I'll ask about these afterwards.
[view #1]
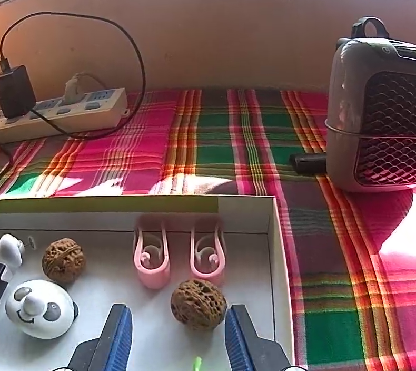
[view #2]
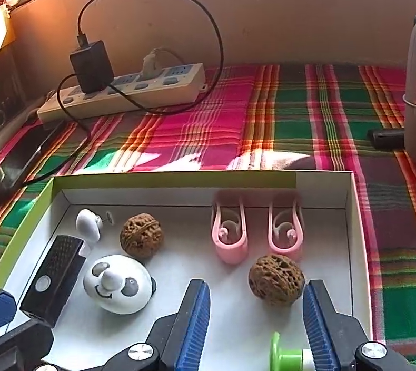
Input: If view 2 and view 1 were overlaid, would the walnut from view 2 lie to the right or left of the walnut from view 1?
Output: right
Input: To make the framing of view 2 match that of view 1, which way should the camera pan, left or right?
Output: right
